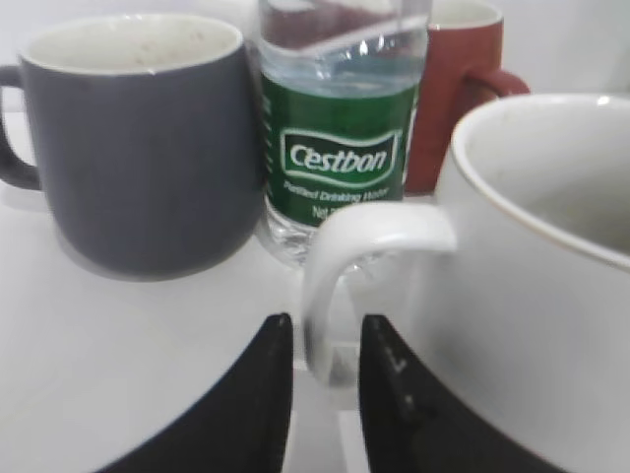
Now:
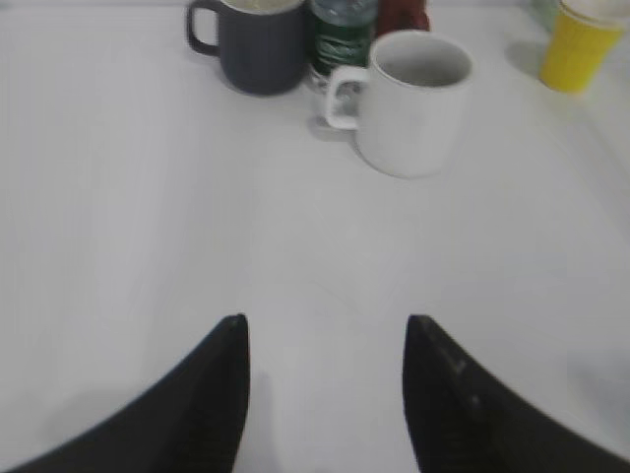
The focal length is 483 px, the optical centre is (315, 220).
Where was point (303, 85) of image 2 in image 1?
[256, 243]
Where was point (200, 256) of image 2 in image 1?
out of view
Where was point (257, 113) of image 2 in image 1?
[130, 329]
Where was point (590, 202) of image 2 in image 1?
out of view
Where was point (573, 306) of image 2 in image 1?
out of view
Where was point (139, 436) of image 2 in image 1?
on the gripper
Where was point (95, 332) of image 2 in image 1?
out of view
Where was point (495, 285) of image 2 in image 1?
out of view
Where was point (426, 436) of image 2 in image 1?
on the gripper
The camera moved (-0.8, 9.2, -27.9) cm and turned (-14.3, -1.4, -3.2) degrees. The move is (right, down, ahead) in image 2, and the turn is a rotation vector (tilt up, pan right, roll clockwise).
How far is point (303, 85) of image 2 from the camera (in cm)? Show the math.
In image 1: (256, 243)
Lens distortion: small
Corrected for the turn = (256, 243) rotated by (14.3, 1.4, 3.2) degrees = (269, 118)
Parallax in x = 269 - 303 = -34 px
Pixels from centre = 269 - 315 = -46 px
Depth = (focal length * move right - pixels from centre * move ahead) / parallax = (483 * (-0.8) - (-46) * (-27.9)) / (-34) = (-386.4 - 1283.4) / (-34) = -1669.8 / (-34) = 49.1 cm
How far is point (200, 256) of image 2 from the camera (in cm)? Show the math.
In image 1: out of view, so can't triangulate
Estimated depth ~ 34.9 cm
